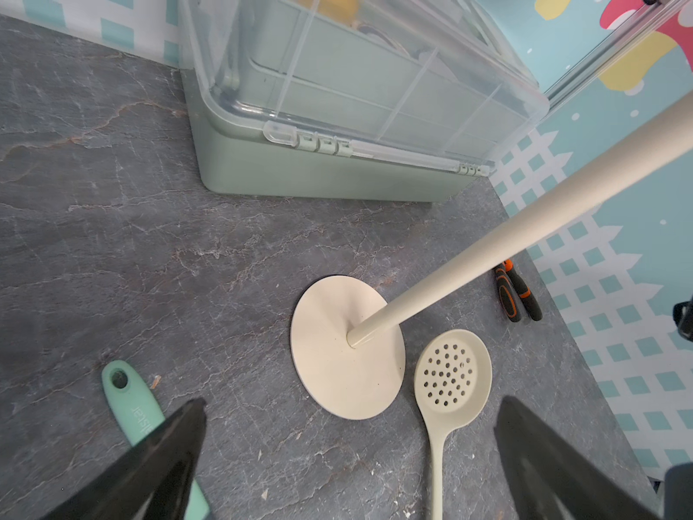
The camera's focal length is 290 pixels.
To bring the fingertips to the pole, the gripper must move 0.114m to the right, 0.067m up and 0.057m forward.
